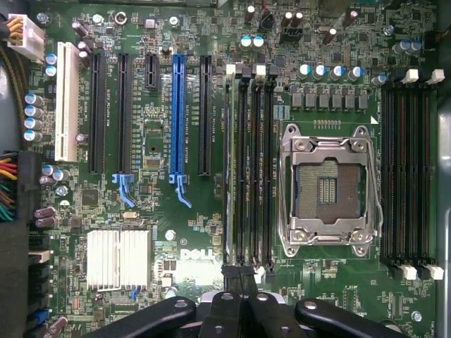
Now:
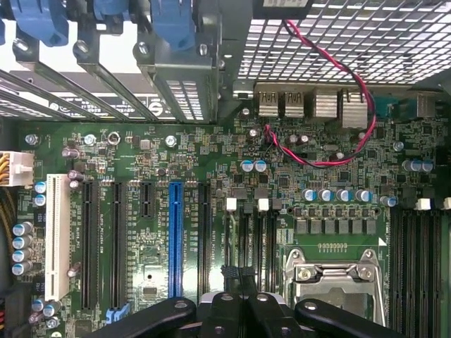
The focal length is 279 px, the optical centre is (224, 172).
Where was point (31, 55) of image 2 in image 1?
out of view
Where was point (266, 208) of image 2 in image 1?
[264, 74]
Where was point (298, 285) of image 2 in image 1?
[294, 154]
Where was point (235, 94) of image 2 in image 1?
out of view
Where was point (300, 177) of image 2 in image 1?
[296, 58]
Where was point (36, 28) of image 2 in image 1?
out of view
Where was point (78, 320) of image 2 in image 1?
[85, 189]
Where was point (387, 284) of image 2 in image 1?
[380, 161]
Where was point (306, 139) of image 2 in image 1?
[300, 15]
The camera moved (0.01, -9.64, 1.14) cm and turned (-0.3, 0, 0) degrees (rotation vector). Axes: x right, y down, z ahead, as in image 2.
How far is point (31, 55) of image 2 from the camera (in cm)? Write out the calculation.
Match in image 1: out of view, so can't triangulate
Estimated depth: about 9.5 cm
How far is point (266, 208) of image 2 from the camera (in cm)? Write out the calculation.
Match in image 1: (264, 74)
Lens distortion: small
Without the rotation = (264, 74) rotated by (0.3, 0, 0) degrees = (264, 72)
Shift in y = 72 - 208 = -136 px
Pixels from centre = 72 - 172 = -100 px
Depth = (focal length * move down - pixels from centre * move ahead) / shift = (279 * (-9.64) - (-100) * 1.14) / (-136) = (-2689.56 - (-114)) / (-136) = -2575.56 / (-136) = 18.9 cm
